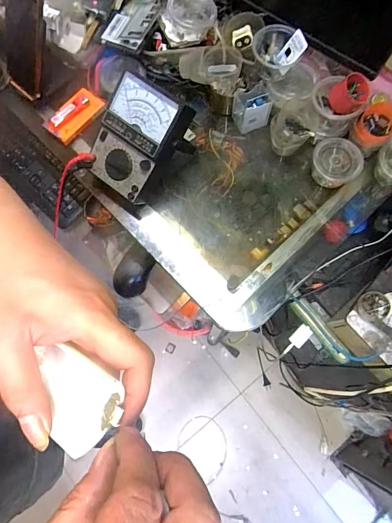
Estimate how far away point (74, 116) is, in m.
0.601
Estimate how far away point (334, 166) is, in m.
0.553
